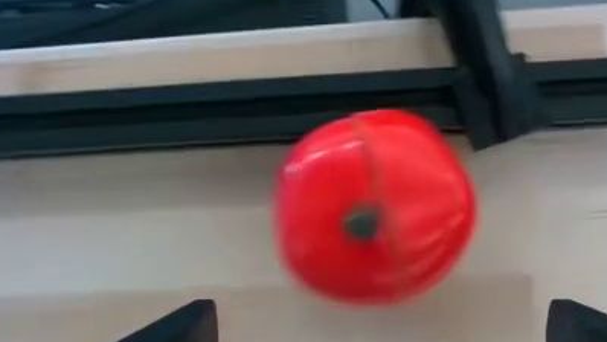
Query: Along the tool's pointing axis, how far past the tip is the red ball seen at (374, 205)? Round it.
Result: 1 in
